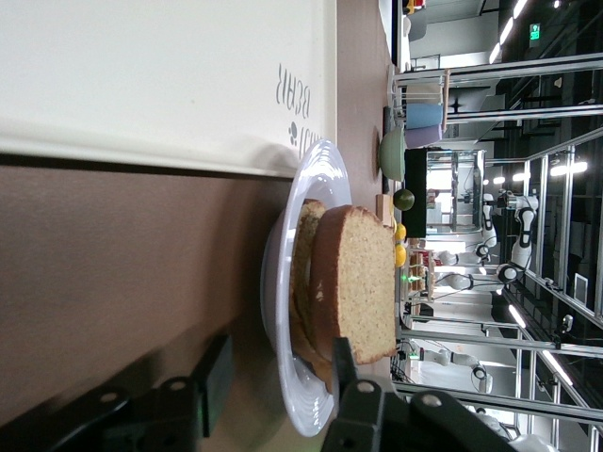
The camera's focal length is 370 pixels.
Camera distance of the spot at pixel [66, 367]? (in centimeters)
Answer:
Seen from the camera, the spot at pixel [66, 367] lies at a depth of 11.0 centimeters.
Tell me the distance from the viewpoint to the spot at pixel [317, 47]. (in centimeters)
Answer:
Seen from the camera, the spot at pixel [317, 47] lies at a depth of 36.4 centimeters.
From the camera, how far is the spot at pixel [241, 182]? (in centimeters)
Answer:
From the viewpoint of this photo, the spot at pixel [241, 182] is 21.6 centimeters away.
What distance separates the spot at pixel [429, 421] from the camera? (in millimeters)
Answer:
Seen from the camera, the spot at pixel [429, 421] lies at a depth of 101 millimeters.
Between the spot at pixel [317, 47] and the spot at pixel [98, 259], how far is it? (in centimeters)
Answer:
Taking depth into account, the spot at pixel [98, 259] and the spot at pixel [317, 47] are 32.1 centimeters apart.
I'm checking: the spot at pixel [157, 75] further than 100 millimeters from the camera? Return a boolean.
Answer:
true
